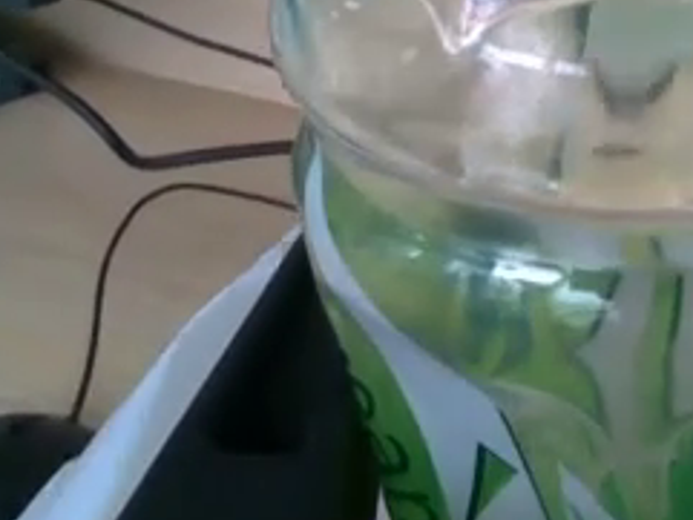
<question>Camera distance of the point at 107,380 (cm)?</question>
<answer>33.3 cm</answer>
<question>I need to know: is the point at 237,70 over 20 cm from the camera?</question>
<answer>yes</answer>
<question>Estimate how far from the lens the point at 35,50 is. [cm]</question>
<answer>53.0 cm</answer>
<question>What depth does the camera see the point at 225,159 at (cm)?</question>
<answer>44.9 cm</answer>
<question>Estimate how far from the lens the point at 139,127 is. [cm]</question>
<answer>48.4 cm</answer>
